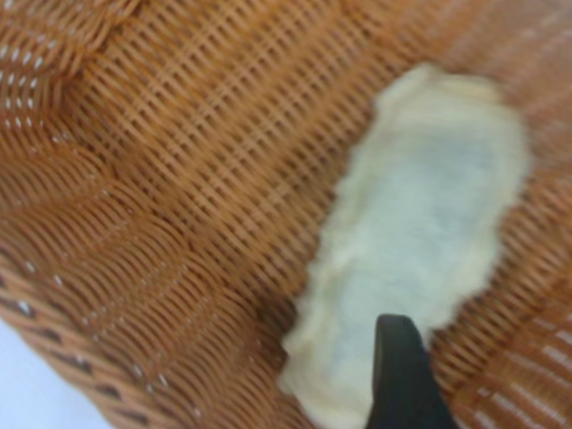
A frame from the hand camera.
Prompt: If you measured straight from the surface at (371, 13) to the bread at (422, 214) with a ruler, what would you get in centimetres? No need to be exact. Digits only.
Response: 9

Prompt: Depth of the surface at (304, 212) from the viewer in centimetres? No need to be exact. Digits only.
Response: 25

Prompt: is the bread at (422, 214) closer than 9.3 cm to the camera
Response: No.

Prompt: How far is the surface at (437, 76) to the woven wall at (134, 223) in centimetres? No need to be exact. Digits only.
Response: 14

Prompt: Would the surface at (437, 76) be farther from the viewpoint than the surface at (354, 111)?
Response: No.

